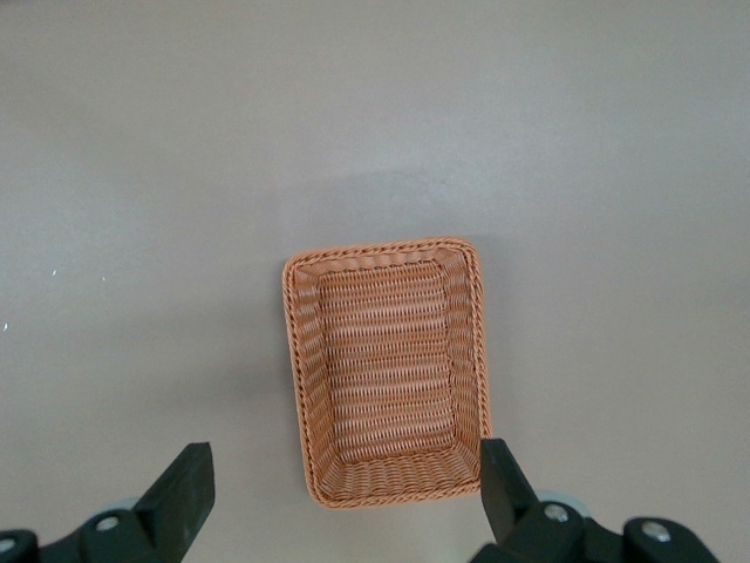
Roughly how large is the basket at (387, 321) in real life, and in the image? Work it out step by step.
Physical span ~ 32.6 cm
Edges: (378, 245), (403, 501)
Span in the image = sqrt((403 - 378)**2 + (501 - 245)**2) = 257 px
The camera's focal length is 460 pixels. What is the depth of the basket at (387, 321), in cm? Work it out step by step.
Distance from the camera = focal length * physical span / span in the image = 460 * 32.6 / 257 = 58.4 cm
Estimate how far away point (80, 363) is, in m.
0.625
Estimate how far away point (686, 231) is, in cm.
61.8
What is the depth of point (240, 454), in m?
0.645
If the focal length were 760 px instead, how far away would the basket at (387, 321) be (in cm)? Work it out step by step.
Distance from the camera = focal length * physical span / span in the image = 760 * 32.6 / 257 = 96.4 cm
